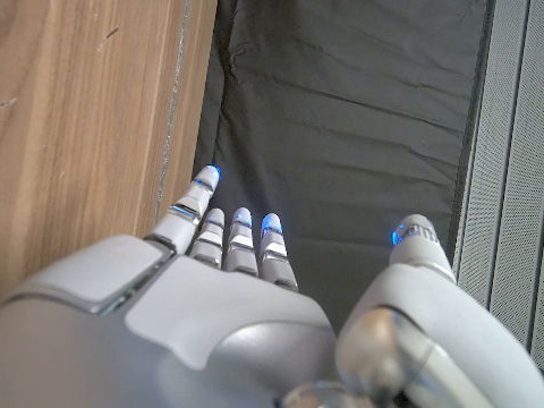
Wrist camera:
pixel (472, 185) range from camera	135.3 centimetres.
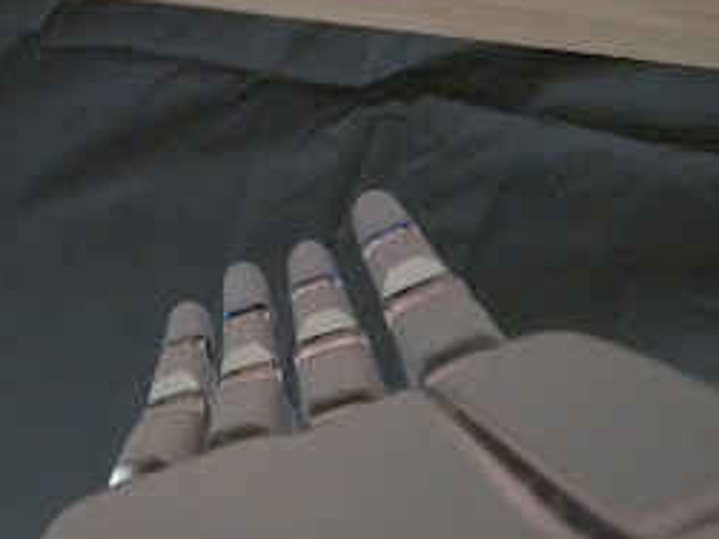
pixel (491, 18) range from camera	53.6 centimetres.
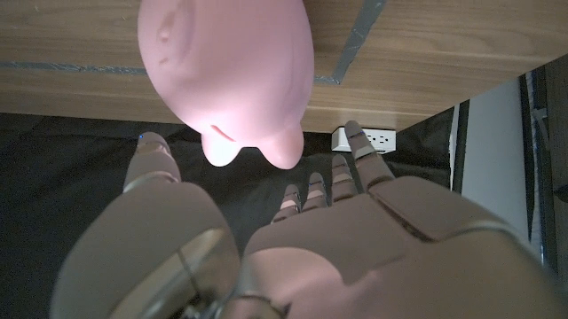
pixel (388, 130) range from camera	47.6 centimetres.
